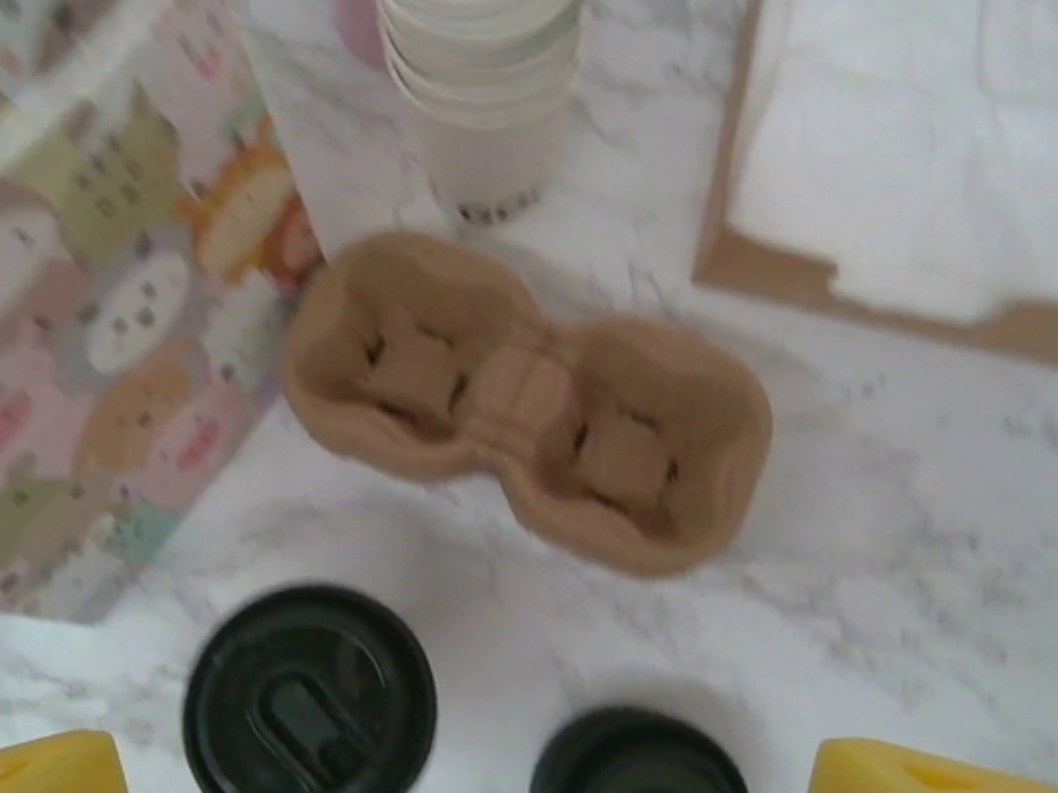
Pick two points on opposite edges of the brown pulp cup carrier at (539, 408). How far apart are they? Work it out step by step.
True span: about 21.1 cm
Opposite edges: (296, 317), (753, 489)
Span in pixels = sqrt((753 - 296)^2 + (489 - 317)^2) = 488 px
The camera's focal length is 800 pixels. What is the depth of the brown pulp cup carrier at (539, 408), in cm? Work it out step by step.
Distance from the camera = focal length * true span / span in pixels = 800 * 21.1 / 488 = 34.6 cm
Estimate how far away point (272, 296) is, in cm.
36.1
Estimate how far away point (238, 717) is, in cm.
26.5
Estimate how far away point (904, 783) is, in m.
0.08
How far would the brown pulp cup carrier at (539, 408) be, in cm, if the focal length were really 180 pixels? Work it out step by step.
Distance from the camera = focal length * true span / span in pixels = 180 * 21.1 / 488 = 7.8 cm
